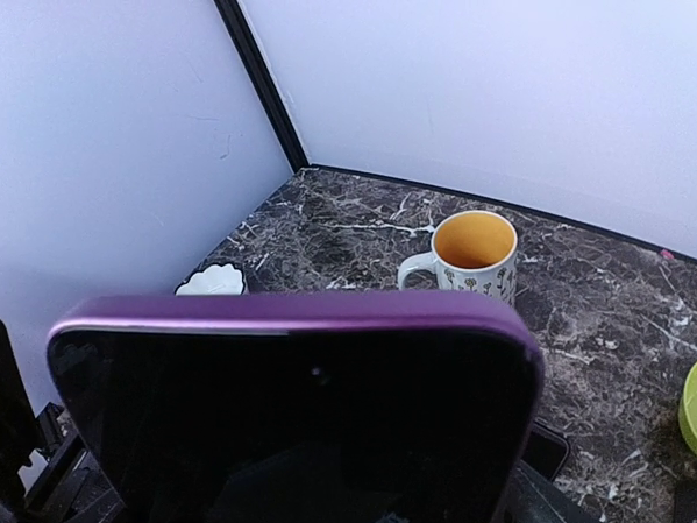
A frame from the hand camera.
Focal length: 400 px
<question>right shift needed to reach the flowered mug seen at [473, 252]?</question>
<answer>Yes</answer>
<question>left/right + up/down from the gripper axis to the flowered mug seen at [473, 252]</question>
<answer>15.5 centimeters to the right, 6.7 centimeters down</answer>
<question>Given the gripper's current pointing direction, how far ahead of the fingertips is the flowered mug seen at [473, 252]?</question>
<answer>33.5 centimeters</answer>
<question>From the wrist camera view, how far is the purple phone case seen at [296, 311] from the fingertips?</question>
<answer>6.5 centimeters</answer>
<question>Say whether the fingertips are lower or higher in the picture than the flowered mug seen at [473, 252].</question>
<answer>Lower</answer>
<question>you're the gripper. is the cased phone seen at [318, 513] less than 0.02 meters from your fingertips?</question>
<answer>No</answer>
